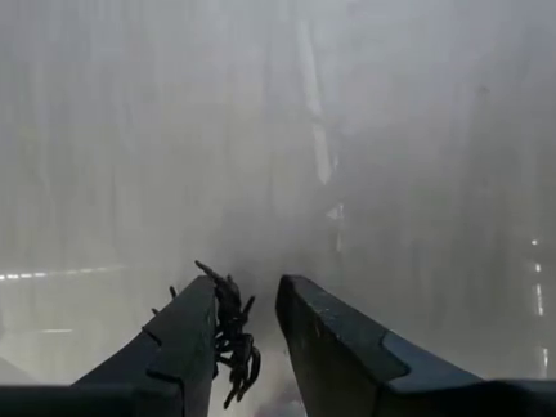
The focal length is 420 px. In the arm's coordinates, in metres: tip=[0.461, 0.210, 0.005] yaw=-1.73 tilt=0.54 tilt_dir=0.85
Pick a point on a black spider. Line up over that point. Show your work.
Black spider: at (232, 337)
Going straight down, the gripper lands at: (261, 300)
Offset right in the image ≈ -0.004 m
Offset up in the image ≈ -0.008 m
Image right, in the arm's axes = (cos(yaw), sin(yaw)) = (cos(-1.73), sin(-1.73)) = (-0.159, -0.987)
Image up, in the arm's axes = (-sin(yaw), cos(yaw)) = (0.987, -0.159)
Move = offset right × image right + offset up × image up = -0.004 × (-0.159, -0.987) + (-0.008) × (0.987, -0.159) = (-0.007, 0.005) m
Target = tip + move = (0.461, 0.210) + (-0.007, 0.005) = (0.454, 0.215) m
Length of the move = √((-0.007)² + 0.005²) = 0.009 m
Lined up to begin with (within 0.02 m)? 0.009 < 0.02, so yes
